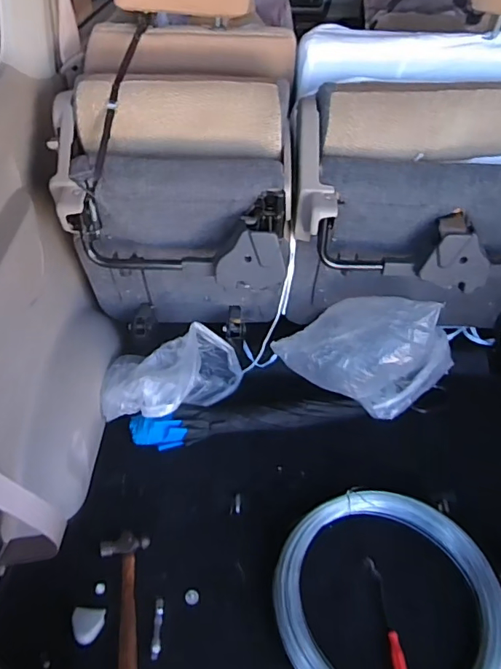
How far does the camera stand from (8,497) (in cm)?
72.5

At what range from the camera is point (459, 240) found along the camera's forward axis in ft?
3.149

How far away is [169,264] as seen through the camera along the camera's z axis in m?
1.039

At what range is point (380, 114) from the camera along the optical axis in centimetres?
97.7

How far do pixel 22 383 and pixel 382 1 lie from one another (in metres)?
1.594

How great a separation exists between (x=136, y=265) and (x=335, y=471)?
67.3 centimetres

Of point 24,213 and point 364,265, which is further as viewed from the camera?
point 364,265

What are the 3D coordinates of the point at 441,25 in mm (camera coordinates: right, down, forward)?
(608, -980, 1566)

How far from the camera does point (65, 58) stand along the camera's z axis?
1.106 metres

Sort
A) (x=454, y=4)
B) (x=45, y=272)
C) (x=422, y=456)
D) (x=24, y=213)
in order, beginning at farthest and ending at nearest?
(x=454, y=4) → (x=422, y=456) → (x=45, y=272) → (x=24, y=213)

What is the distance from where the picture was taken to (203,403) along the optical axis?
1.266m

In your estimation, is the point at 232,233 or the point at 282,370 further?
the point at 282,370

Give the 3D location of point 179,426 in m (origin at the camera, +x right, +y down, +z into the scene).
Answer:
(-0.167, 0.217, 1.159)

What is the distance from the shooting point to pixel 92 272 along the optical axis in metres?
1.233

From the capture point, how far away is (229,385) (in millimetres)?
1313

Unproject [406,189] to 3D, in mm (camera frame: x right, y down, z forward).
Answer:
(308, -287, 972)

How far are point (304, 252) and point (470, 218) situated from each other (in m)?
0.351

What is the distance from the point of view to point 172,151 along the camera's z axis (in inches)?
40.31

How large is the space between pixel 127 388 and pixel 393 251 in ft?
2.261

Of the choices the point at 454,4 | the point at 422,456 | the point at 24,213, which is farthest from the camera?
the point at 454,4

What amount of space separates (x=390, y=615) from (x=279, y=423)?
45.5 centimetres

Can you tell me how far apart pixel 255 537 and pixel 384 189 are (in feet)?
2.550

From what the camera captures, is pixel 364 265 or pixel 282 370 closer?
pixel 364 265
